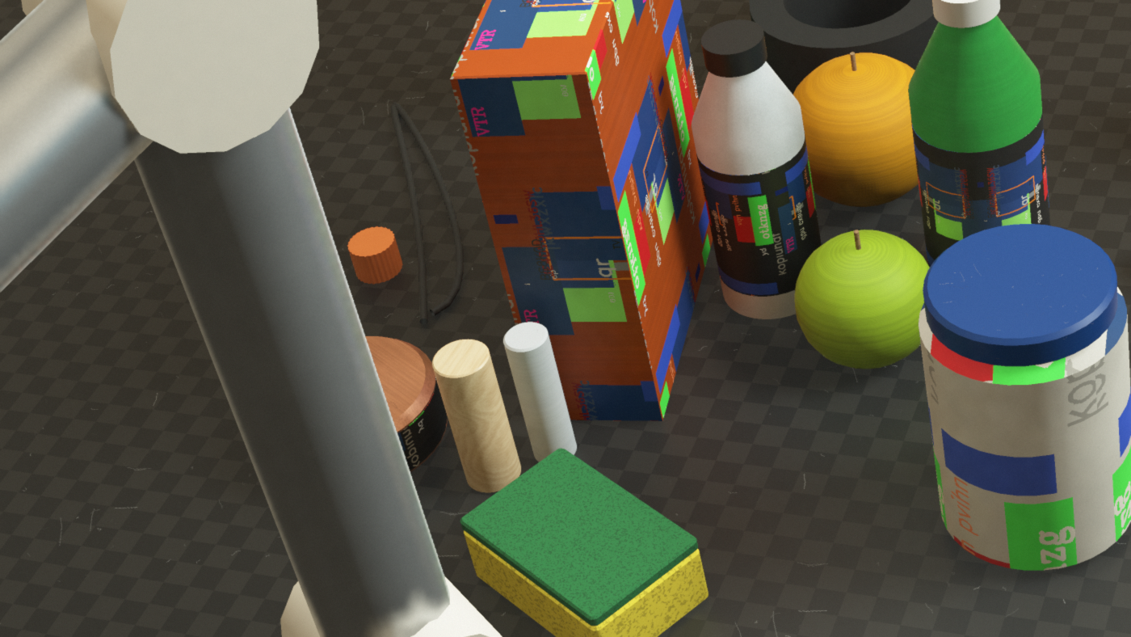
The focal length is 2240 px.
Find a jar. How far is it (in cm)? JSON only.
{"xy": [1028, 395], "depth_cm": 90.2}
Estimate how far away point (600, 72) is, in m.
0.990
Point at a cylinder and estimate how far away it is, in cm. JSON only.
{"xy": [477, 415], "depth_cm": 104.7}
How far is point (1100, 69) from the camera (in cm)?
125.2
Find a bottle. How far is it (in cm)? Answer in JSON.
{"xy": [754, 173], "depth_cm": 108.2}
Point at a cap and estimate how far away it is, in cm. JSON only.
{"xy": [375, 255], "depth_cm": 121.5}
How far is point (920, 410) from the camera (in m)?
1.066
